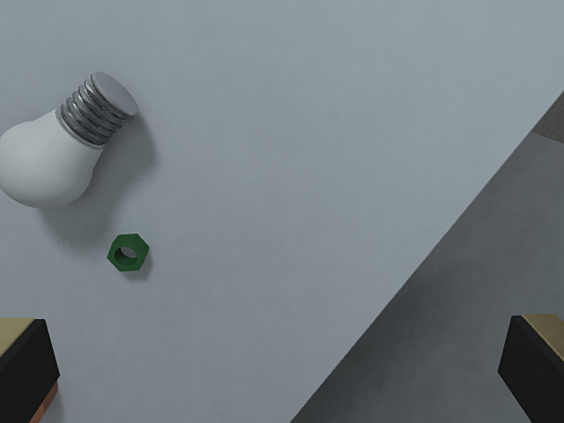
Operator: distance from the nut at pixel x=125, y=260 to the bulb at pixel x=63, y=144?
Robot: Around 3.3 in.
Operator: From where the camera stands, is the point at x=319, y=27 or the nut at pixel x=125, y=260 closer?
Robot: The point at x=319, y=27 sits closer.
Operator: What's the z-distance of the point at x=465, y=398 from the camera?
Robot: It's roughly 23.8 in from the lens.
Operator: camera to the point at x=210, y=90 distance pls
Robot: Estimated at 8.2 in.
